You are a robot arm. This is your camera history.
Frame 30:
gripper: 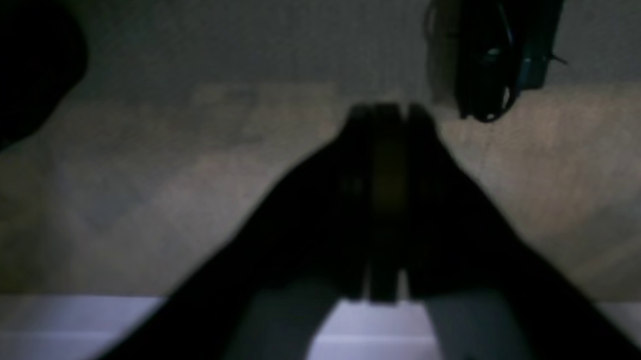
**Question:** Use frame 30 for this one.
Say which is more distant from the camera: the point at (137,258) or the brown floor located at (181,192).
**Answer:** point at (137,258)

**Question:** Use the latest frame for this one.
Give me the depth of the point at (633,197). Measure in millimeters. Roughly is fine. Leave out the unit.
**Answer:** 927

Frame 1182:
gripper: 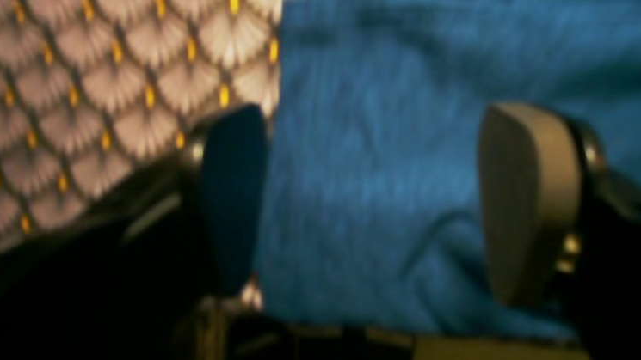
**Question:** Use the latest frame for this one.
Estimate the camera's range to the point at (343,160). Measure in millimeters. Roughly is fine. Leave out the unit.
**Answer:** 190

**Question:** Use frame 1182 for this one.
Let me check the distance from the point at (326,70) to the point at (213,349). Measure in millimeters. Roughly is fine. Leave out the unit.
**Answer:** 131

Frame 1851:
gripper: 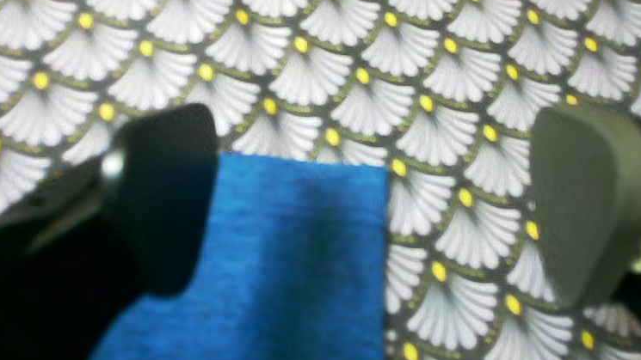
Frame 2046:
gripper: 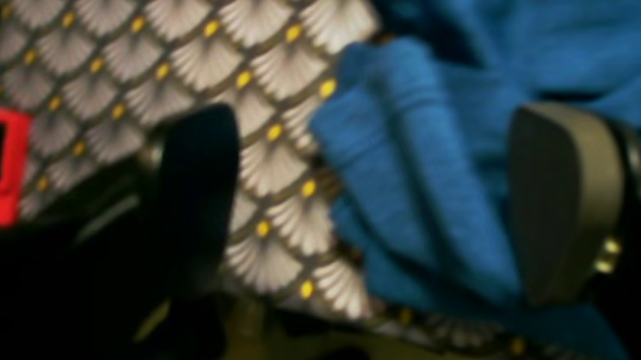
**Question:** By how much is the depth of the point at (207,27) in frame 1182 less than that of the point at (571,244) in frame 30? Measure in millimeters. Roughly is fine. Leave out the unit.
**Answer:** 830

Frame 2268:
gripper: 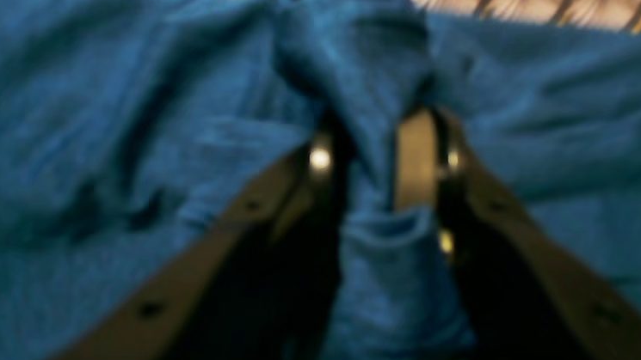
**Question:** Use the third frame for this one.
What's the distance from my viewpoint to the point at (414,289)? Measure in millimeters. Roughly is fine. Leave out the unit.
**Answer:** 162

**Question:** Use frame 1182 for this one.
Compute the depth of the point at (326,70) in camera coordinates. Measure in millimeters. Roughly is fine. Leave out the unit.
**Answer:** 192

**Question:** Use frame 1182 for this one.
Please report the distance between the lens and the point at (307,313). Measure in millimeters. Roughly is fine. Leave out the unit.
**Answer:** 194

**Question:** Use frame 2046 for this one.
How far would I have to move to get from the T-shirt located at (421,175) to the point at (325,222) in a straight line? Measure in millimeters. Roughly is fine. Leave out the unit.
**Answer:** 55

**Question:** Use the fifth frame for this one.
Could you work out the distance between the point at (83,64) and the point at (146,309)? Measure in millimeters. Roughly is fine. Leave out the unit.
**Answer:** 145

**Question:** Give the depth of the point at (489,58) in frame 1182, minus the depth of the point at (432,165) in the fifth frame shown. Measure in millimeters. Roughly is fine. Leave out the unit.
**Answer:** 72

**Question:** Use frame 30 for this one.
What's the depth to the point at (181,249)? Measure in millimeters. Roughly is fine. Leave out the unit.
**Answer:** 1155

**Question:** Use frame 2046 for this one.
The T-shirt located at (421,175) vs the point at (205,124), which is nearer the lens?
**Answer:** point at (205,124)

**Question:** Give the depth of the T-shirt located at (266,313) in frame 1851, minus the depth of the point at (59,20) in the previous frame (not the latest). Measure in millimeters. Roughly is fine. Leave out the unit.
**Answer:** -79

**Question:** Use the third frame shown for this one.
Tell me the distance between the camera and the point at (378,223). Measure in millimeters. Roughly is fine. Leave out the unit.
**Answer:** 164

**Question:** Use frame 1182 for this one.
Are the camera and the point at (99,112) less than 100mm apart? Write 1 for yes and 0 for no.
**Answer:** 0

